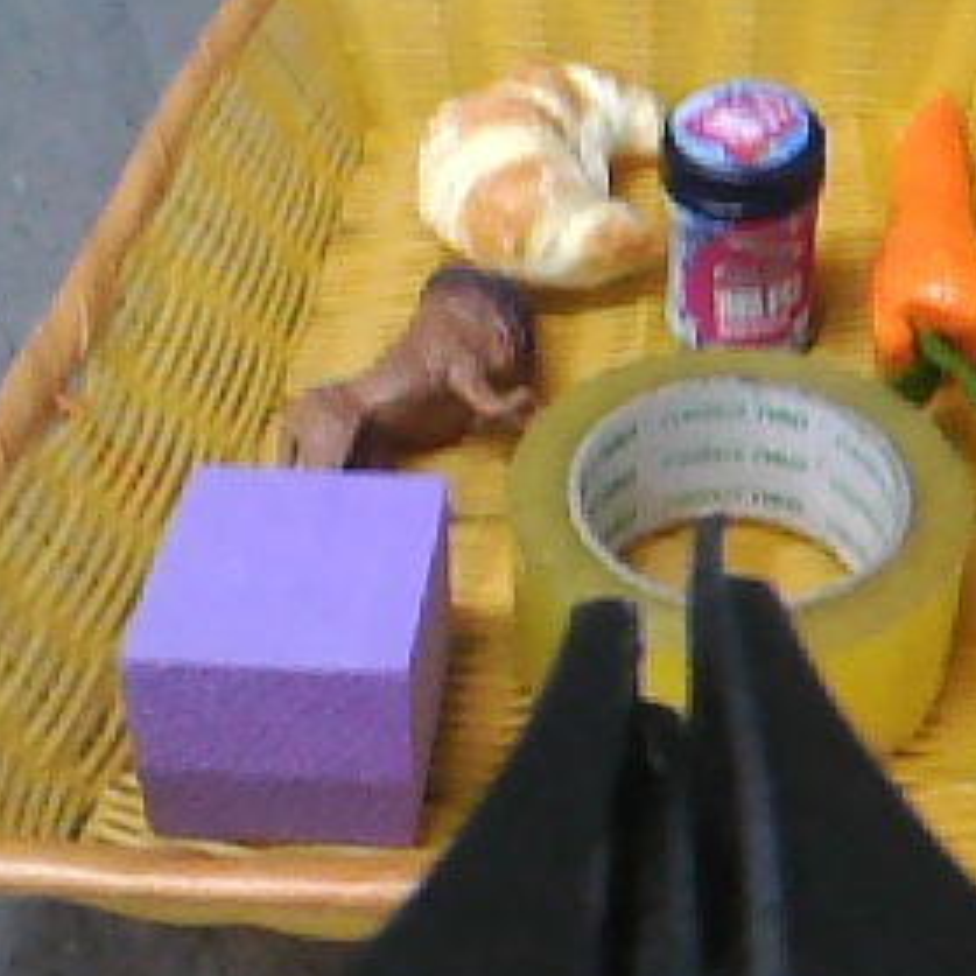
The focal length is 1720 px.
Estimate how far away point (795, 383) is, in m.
0.443
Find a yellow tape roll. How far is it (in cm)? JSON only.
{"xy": [746, 522], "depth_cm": 47.0}
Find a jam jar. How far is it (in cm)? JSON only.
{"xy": [746, 211], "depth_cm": 48.5}
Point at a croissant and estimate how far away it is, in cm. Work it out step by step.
Pixel: (536, 173)
Edge pixels: (414, 178), (613, 178)
Size in pixels = 613 - 414 = 199 px
Real size: about 6.7 cm
Depth = focal length * real size / size in pixels = 1720 * 6.7 / 199 = 57.9 cm
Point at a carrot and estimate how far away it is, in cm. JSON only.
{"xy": [935, 253], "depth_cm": 50.7}
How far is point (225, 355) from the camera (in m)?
0.510
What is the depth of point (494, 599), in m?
0.451
